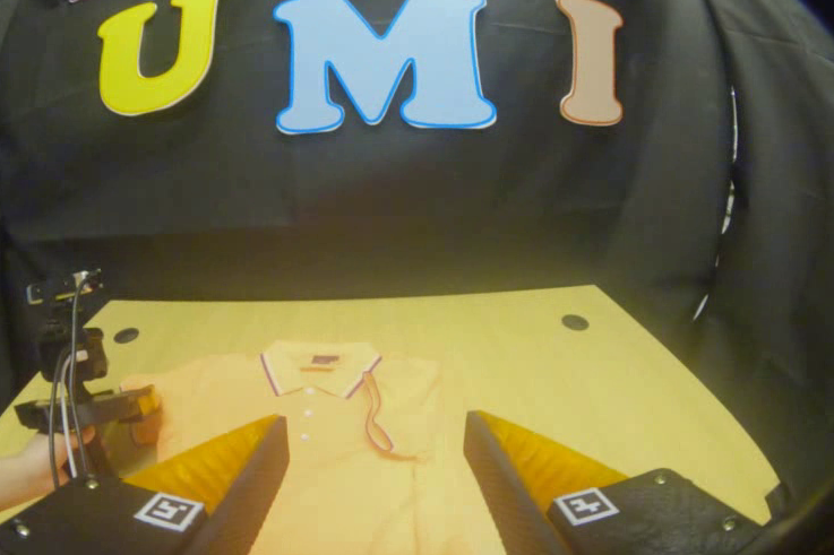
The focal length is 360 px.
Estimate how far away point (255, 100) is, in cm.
50.4
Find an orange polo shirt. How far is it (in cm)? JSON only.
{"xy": [359, 534], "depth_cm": 25.2}
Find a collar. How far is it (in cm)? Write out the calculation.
Pixel: (324, 366)
Opposite edges: (263, 368), (369, 371)
Size in pixels = √((369 − 263)² + (371 − 368)²) = 106 px
True size ≈ 15.3 cm
Distance from the camera = focal length × true size / size in pixels = 360 × 15.3 / 106 = 52.0 cm
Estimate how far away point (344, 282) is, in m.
0.67
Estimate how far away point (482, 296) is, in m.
0.69
